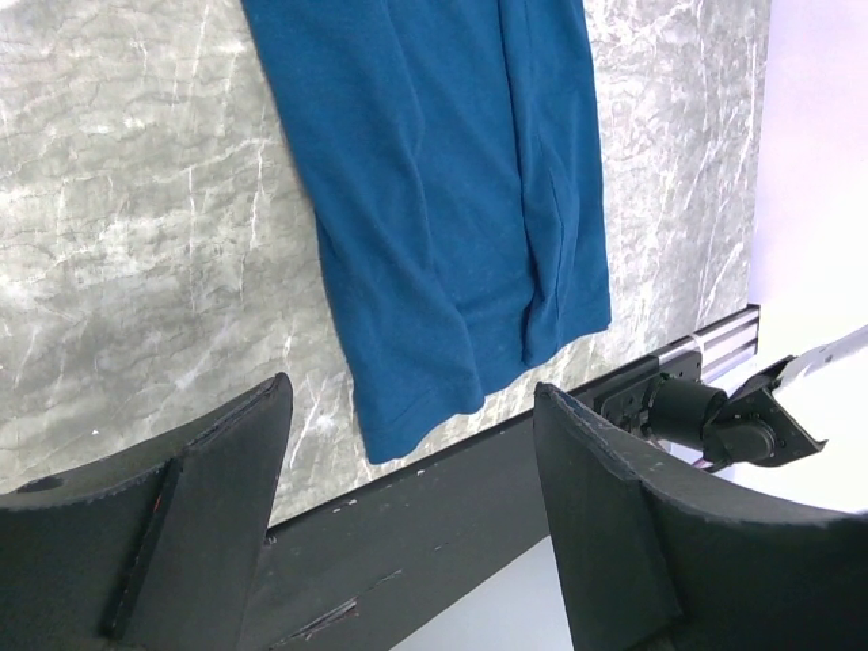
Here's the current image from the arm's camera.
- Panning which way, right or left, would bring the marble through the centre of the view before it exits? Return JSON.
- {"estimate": "left"}
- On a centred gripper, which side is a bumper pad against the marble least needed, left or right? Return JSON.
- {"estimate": "right"}
